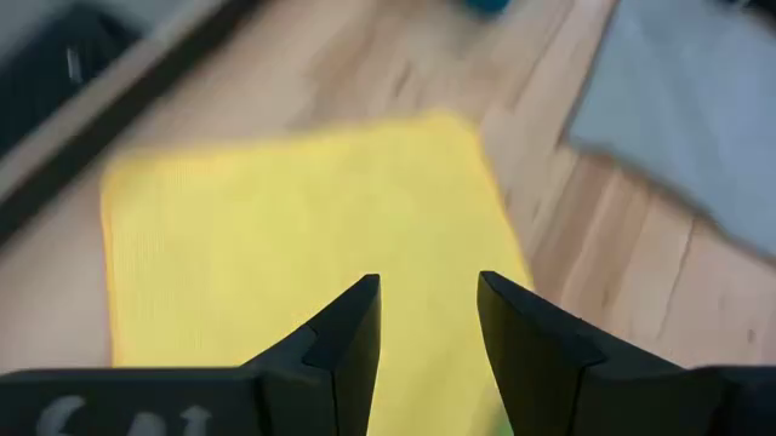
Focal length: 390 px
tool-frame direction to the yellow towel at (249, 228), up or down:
down
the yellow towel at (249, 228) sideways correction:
117 mm to the left
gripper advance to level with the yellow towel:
177 mm
